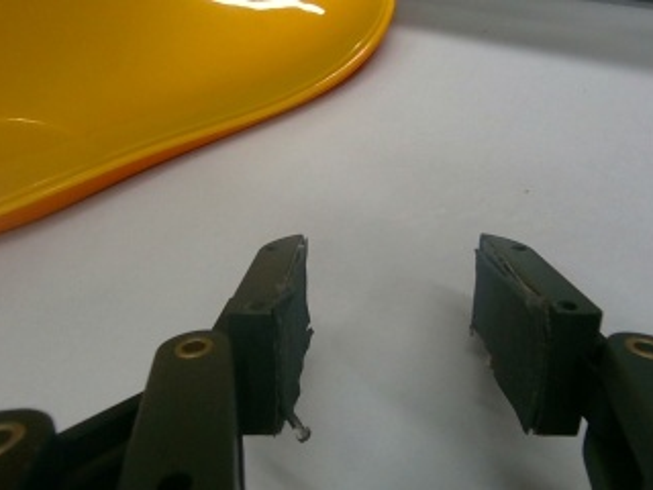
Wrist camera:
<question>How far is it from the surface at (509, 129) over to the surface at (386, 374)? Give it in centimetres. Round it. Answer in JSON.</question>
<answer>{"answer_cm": 9}</answer>
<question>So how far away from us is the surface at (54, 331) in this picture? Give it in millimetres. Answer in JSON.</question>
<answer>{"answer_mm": 141}</answer>
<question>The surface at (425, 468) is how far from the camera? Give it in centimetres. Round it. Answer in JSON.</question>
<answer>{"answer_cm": 10}</answer>
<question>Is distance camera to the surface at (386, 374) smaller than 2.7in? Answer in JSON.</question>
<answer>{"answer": false}</answer>
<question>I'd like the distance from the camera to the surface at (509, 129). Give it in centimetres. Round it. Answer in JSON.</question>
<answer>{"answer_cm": 15}</answer>
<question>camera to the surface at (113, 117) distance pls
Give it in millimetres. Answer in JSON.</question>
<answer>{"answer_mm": 196}</answer>
